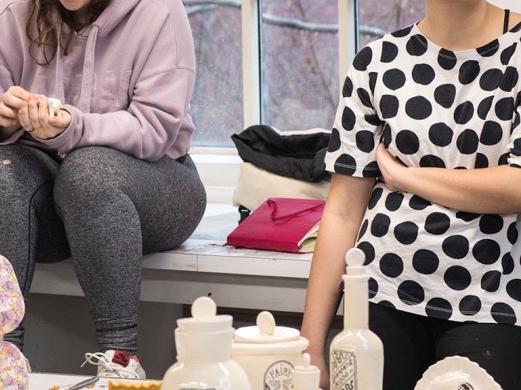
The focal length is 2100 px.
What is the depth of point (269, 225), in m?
4.356
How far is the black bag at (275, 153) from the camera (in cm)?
465.9
